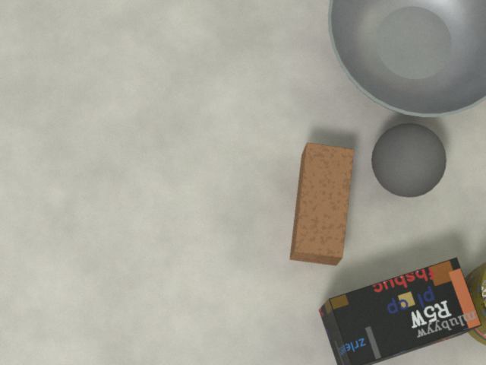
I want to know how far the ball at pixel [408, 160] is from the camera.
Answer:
roughly 1146 mm
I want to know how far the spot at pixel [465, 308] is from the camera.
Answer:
roughly 1109 mm
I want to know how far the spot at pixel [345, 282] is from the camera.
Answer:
roughly 1186 mm
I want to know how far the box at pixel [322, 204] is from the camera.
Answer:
roughly 1153 mm
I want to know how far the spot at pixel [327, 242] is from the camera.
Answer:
roughly 1145 mm
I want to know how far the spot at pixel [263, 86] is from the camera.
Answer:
roughly 1222 mm
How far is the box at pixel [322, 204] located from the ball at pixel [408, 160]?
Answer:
roughly 85 mm
